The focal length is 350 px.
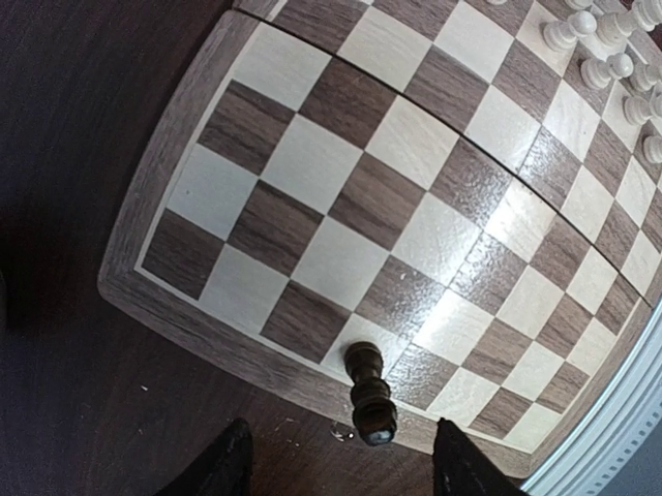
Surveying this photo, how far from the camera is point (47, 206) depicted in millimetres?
151

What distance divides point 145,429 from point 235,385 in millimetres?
81

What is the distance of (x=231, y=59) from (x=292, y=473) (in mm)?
235

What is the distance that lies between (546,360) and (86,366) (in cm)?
27.4

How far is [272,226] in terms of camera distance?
0.452 feet

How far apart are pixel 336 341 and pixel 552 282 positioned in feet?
0.36

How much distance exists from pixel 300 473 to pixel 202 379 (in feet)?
0.30

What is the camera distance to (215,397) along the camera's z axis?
0.596 ft

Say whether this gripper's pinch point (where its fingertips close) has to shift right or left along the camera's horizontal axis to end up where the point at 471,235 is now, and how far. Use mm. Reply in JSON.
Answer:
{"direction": "right", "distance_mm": 55}

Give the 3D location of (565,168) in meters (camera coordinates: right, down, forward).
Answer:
(0.107, -0.043, 0.138)

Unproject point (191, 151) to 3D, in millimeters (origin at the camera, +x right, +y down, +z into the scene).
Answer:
(-60, -44, 129)

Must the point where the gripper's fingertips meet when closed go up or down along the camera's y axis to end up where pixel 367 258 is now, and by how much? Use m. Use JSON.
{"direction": "up", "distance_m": 0.053}

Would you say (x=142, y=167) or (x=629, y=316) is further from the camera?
(x=629, y=316)

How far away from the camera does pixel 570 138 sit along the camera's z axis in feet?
0.44

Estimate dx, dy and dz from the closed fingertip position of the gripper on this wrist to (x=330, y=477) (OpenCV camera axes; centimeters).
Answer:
(-0.8, 9.3, 10.7)

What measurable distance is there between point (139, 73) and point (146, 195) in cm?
7.1

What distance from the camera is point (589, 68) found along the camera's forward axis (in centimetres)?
12.3

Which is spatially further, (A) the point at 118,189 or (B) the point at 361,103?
(A) the point at 118,189

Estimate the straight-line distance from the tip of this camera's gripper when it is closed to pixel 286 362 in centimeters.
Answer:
6.4

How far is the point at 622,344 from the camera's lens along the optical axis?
164mm

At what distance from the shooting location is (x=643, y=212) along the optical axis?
0.478 feet

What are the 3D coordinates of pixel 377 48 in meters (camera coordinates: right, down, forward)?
(0.015, -0.085, 0.123)

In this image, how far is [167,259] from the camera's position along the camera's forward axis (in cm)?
13.8

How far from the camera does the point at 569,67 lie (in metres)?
0.13

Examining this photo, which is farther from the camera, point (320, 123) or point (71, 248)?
point (71, 248)
